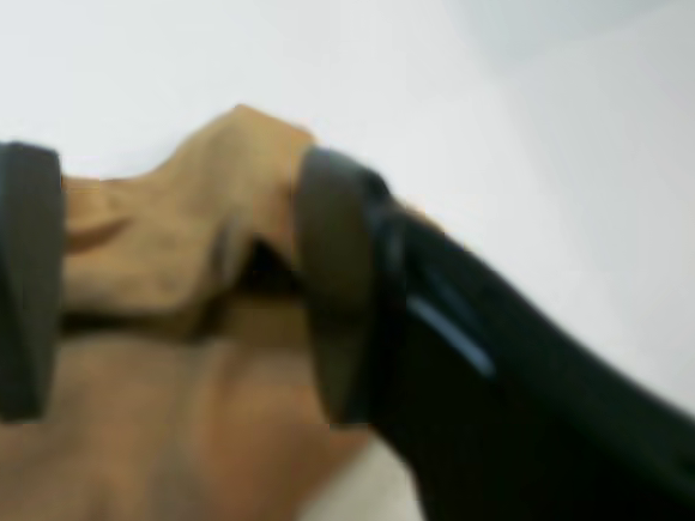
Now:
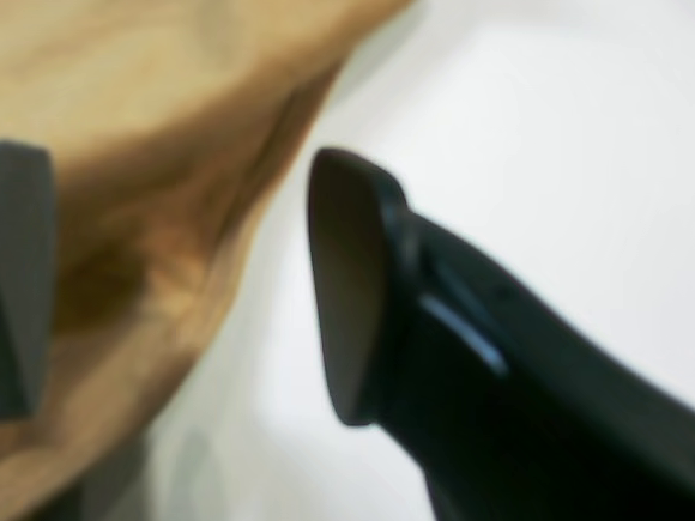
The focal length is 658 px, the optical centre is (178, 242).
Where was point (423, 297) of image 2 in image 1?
on the gripper
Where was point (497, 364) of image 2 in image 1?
on the gripper
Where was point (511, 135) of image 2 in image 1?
out of view
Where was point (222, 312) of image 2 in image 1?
out of view
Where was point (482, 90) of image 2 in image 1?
out of view
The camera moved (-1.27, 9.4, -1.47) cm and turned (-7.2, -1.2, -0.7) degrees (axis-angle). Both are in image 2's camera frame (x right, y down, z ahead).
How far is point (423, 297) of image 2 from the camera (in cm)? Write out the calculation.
Same point in image 1: it moves with the camera, so can't triangulate
Estimated depth ≈ 8.0 cm
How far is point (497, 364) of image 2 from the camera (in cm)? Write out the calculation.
Same point in image 1: it moves with the camera, so can't triangulate
Estimated depth ≈ 6.8 cm
